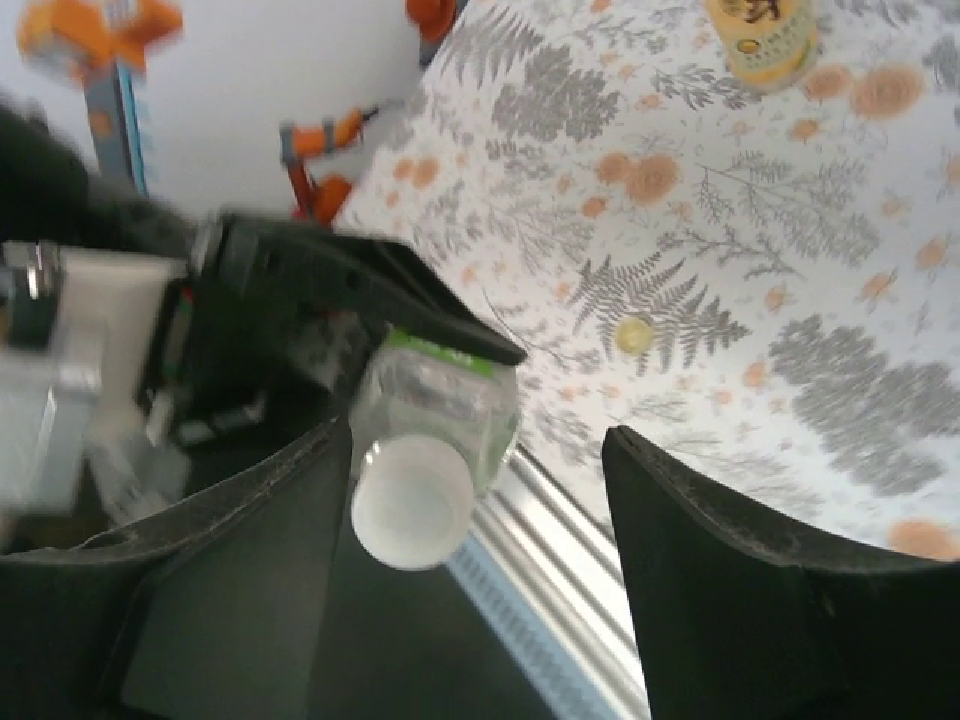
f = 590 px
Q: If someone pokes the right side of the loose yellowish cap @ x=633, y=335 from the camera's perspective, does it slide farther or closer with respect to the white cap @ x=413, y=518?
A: Closer
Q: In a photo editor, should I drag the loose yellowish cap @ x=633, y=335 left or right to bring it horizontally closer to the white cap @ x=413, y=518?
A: Left
